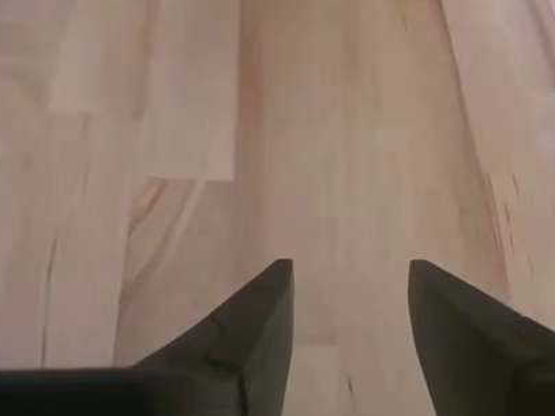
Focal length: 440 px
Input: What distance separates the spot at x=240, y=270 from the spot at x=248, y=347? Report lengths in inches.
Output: 5.6 in.
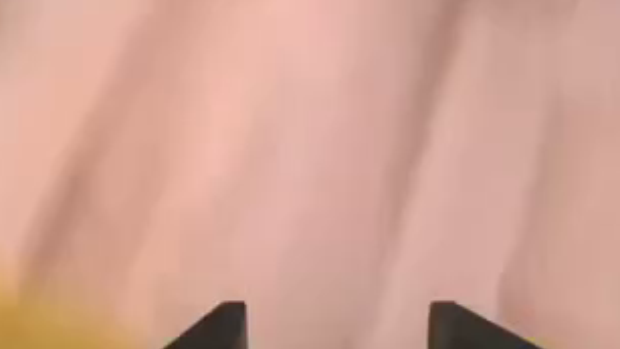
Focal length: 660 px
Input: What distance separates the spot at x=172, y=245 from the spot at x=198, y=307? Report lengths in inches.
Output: 1.0 in.
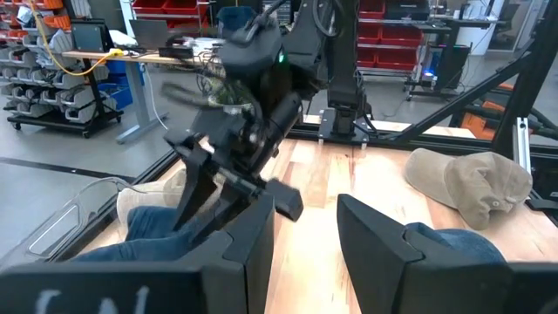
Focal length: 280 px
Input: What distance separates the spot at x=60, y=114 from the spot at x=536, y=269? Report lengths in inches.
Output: 147.4 in.
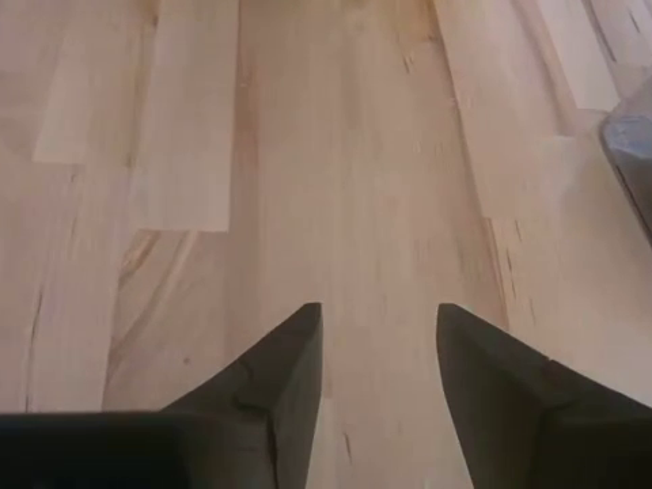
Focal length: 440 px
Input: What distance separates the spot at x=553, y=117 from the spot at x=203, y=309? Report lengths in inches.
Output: 10.0 in.
